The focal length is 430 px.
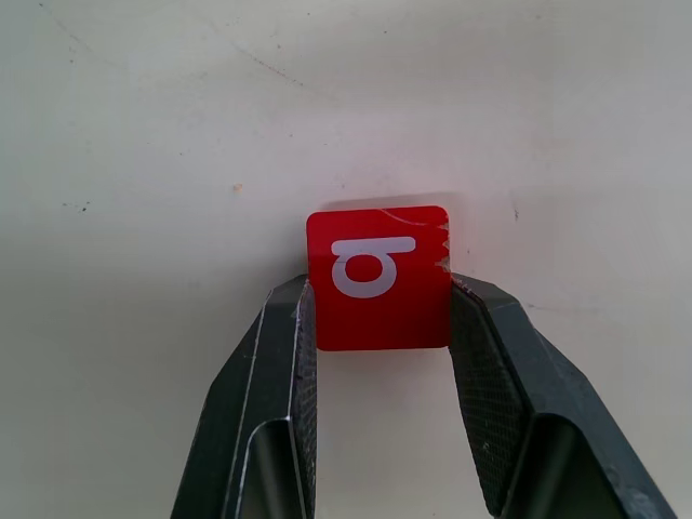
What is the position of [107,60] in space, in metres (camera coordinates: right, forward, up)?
(-0.055, 0.100, 0.047)

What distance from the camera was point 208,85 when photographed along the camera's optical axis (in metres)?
0.100

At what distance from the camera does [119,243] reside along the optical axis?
0.102 metres

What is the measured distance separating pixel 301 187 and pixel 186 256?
0.105 feet

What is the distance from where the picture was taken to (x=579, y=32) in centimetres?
9.7

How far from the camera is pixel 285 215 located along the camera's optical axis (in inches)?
3.97

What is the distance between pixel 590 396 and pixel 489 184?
0.054 metres

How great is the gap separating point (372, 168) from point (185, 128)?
0.148ft

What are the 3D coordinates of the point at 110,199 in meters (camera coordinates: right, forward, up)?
(-0.055, 0.102, 0.014)

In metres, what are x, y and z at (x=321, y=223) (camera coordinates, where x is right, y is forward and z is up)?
(-0.004, 0.099, 0.008)

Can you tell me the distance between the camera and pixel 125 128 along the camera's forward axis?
10.1cm

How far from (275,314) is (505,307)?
0.041 metres

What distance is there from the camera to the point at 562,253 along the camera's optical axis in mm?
99

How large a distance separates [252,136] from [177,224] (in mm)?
27

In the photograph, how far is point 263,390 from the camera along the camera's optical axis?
0.063 m

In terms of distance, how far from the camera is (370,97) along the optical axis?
0.099 m

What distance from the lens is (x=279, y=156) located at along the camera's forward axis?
100 millimetres

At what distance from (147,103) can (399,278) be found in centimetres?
7.2
